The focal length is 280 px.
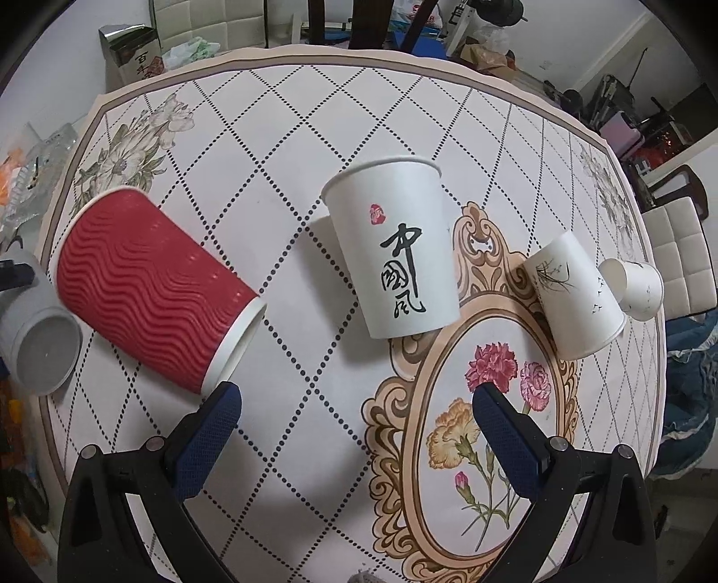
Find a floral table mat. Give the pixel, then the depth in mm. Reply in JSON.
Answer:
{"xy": [314, 112], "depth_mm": 200}

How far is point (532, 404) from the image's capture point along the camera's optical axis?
0.188 meters

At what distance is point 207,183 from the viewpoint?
6.90 inches

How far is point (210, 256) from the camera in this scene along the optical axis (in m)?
0.124

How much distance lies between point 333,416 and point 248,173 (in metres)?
0.184

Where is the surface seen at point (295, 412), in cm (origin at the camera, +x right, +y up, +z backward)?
(-3.9, -6.7, -16.1)

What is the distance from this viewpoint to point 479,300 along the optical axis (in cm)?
19.3

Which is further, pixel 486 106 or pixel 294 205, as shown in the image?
pixel 486 106

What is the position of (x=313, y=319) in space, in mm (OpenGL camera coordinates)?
(-28, -10, -172)

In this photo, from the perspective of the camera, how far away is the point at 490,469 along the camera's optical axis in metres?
0.173

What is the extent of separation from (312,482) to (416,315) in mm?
128

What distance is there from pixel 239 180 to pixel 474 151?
21.3 cm

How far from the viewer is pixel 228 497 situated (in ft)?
0.465

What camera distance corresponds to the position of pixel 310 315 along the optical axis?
0.566 feet

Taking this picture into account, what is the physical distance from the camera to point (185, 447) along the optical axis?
64mm

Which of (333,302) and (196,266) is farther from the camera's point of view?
(333,302)

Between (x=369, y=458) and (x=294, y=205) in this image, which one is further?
(x=294, y=205)

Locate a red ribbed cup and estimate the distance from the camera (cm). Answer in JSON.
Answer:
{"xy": [153, 292], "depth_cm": 9.5}

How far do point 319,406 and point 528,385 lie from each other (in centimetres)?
16.7
